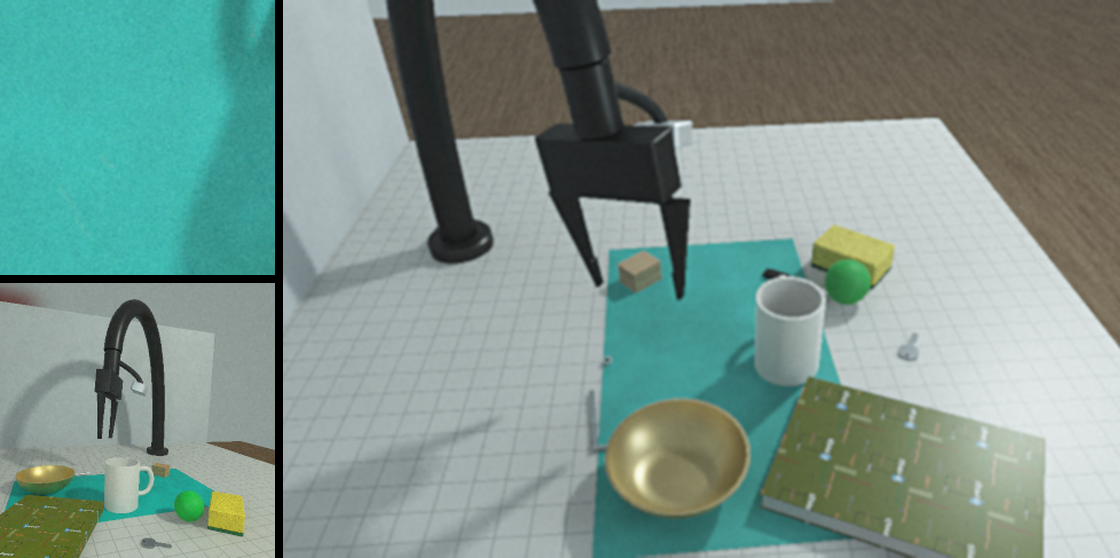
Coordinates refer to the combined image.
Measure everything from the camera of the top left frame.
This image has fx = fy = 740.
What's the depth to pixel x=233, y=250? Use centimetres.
27.1 centimetres

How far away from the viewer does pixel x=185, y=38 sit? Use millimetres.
248 millimetres

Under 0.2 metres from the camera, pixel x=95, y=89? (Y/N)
N

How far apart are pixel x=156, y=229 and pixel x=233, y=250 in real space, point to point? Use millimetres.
31 millimetres

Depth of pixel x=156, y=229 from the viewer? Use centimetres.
26.2 centimetres

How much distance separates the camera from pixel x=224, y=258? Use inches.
10.7 inches

